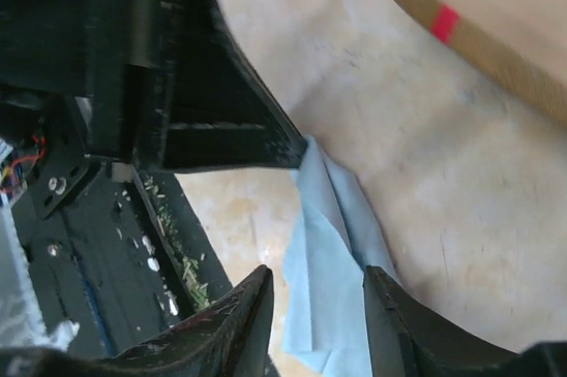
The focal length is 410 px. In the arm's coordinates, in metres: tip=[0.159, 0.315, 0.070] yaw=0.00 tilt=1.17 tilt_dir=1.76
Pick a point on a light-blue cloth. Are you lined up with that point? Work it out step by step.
Light-blue cloth: pixel (336, 237)
Where the gripper would land if lowered vertically: (371, 287)
Error right in the image ≈ -0.017 m
Error up in the image ≈ 0.026 m
Image right, in the arm's axes = (cos(yaw), sin(yaw)) = (cos(0.00), sin(0.00)) = (1.000, 0.000)
Image up, in the arm's axes = (-sin(yaw), cos(yaw)) = (0.000, 1.000)
Move = error right · image right + error up · image up = -0.017 · (1.000, 0.000) + 0.026 · (0.000, 1.000) = (-0.017, 0.026) m
Goal = tip + move = (0.159, 0.315) + (-0.017, 0.026) = (0.142, 0.341) m
Distance to move = √((-0.017)² + 0.026²) = 0.031 m
Lined up (within 0.02 m)? 0.031 ≥ 0.02, so no
